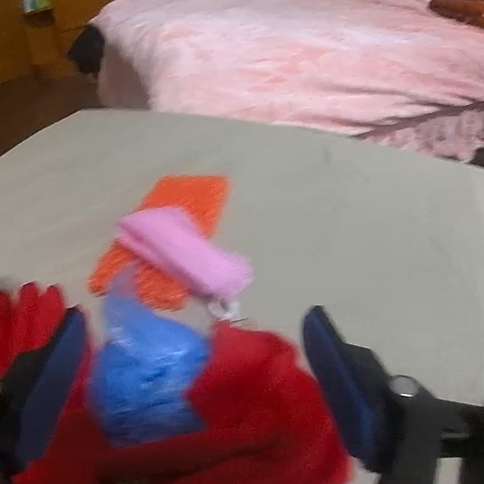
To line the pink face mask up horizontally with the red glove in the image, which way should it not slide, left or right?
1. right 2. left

1

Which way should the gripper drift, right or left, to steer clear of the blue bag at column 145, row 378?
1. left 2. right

2

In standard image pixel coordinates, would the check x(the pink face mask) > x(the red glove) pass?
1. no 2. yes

2

